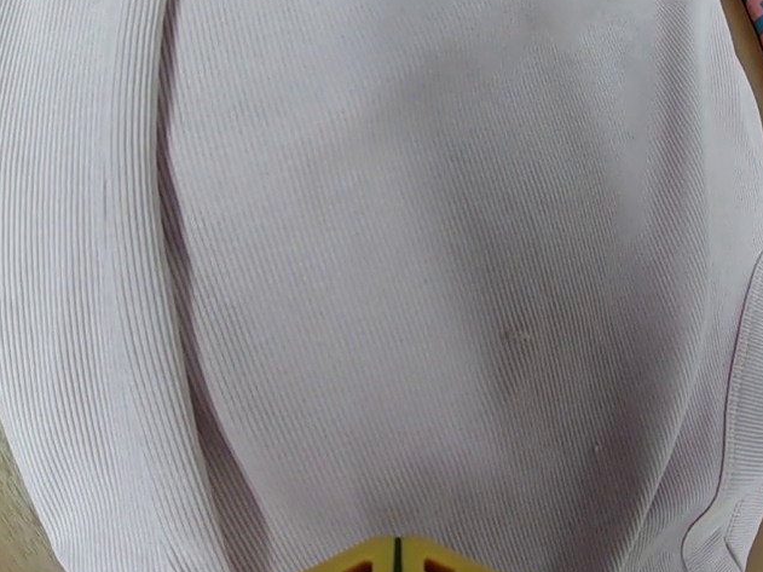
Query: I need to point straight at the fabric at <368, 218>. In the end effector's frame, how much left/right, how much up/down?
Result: left by 1.2 centimetres / up by 4.4 centimetres
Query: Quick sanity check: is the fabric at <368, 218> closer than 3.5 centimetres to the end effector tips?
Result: no
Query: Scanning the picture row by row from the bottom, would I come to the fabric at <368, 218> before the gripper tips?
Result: no
